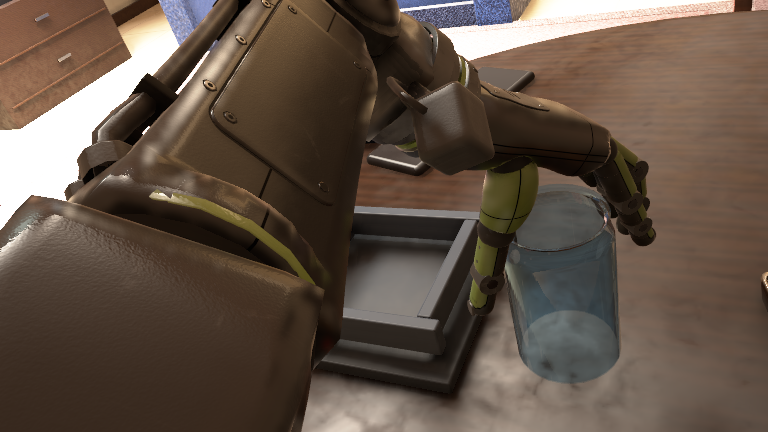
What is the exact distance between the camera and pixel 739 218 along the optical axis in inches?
21.37

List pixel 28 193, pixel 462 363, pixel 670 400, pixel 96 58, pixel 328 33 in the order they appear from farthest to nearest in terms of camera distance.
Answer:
pixel 96 58 → pixel 28 193 → pixel 462 363 → pixel 670 400 → pixel 328 33

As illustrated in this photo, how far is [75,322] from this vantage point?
9.6 cm

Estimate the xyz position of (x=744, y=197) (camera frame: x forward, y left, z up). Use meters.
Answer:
(0.562, -0.321, 0.016)

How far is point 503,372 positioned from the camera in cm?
47.4

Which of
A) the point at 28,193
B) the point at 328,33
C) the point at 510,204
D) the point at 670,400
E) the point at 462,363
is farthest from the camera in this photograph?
the point at 28,193

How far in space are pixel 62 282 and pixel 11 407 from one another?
20 mm

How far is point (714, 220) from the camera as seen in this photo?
548mm

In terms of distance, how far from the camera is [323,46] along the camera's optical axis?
22.9 centimetres

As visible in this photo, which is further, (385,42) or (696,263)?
(696,263)

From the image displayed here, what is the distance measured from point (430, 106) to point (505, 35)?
292.3 centimetres

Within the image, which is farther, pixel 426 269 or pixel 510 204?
pixel 426 269

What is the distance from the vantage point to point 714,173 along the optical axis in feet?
1.968

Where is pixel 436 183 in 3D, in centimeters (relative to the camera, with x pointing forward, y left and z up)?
(70.8, -5.9, 3.6)

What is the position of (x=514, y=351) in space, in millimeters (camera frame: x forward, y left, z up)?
(487, -101, -105)

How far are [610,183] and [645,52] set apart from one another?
549mm

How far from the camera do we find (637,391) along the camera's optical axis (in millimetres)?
432

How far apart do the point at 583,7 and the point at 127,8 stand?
13.255 feet

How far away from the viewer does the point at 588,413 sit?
428mm

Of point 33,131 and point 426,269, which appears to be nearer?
point 426,269

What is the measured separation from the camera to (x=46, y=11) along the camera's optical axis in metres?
3.871

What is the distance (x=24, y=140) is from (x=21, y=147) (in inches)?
4.00

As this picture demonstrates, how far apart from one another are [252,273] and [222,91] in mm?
73
